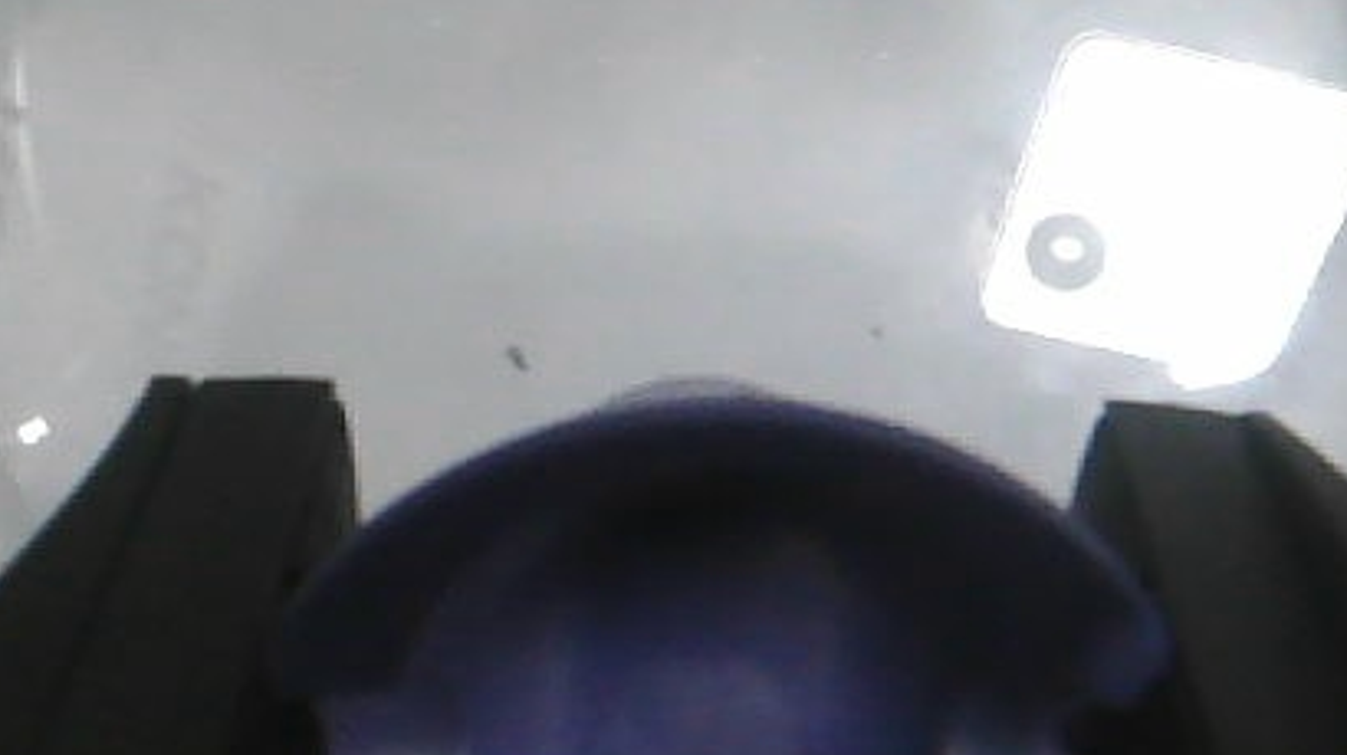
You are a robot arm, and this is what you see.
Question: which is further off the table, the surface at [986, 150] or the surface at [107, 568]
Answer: the surface at [107, 568]

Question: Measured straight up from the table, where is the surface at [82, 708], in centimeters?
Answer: 9.4 cm

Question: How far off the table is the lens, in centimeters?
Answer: 15.7 cm

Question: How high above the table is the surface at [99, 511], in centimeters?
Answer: 7.9 cm

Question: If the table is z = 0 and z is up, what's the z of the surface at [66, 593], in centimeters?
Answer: 8.6 cm

